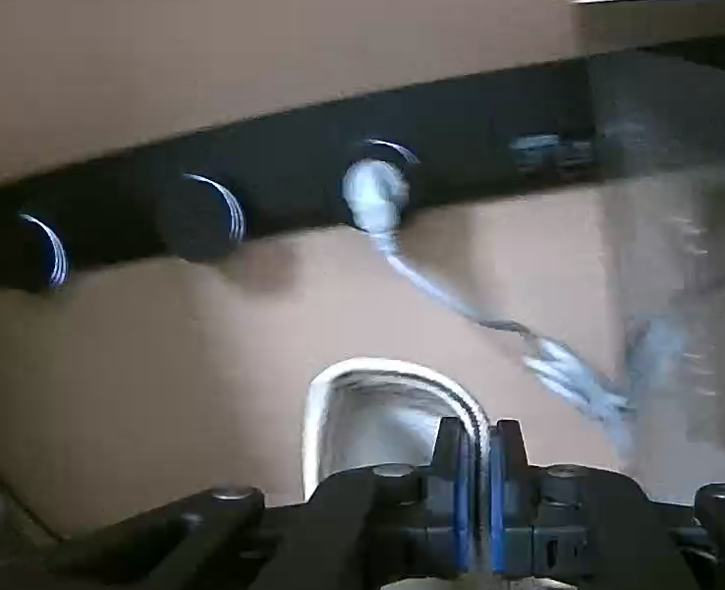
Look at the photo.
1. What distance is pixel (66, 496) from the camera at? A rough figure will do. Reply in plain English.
The range from the camera to pixel (66, 496) is 63 centimeters.
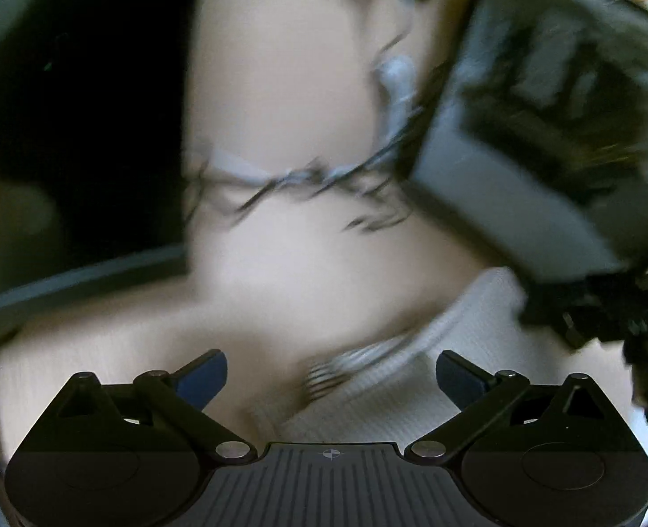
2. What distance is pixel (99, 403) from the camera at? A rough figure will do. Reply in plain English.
The range from the camera to pixel (99, 403) is 7 centimeters.
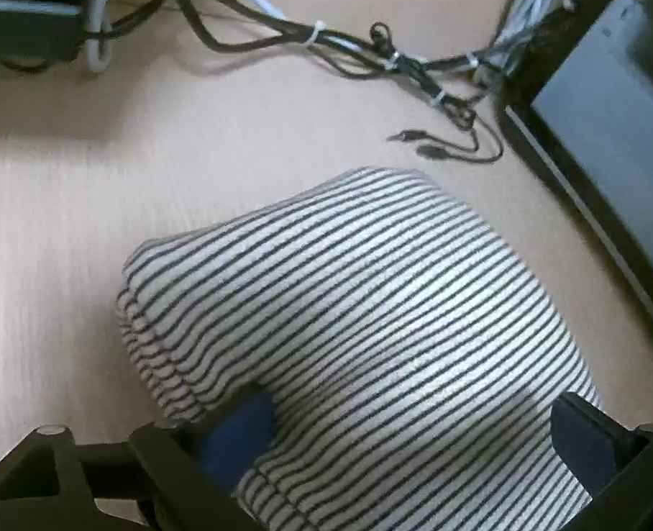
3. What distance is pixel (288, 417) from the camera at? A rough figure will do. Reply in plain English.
The range from the camera to pixel (288, 417) is 13 centimeters.
